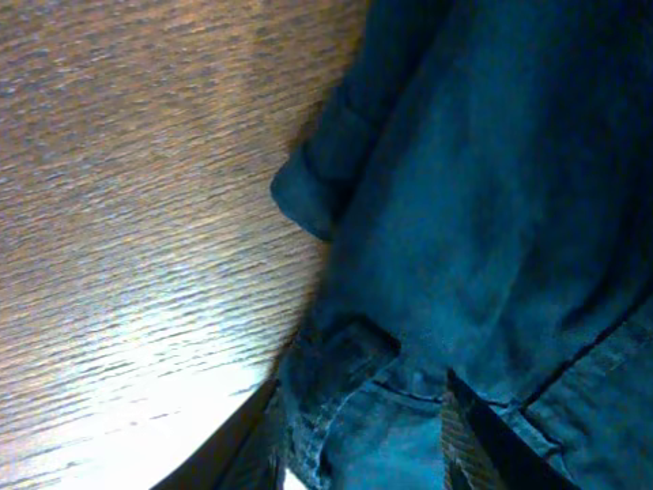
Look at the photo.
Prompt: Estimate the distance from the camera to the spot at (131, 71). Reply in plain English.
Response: I'd say 96 mm.

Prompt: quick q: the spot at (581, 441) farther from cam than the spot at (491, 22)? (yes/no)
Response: yes

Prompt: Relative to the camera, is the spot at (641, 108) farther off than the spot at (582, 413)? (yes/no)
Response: no

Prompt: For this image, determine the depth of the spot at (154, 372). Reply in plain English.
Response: It's 127 mm away.

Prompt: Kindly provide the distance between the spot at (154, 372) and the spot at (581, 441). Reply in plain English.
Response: It's about 120 mm.

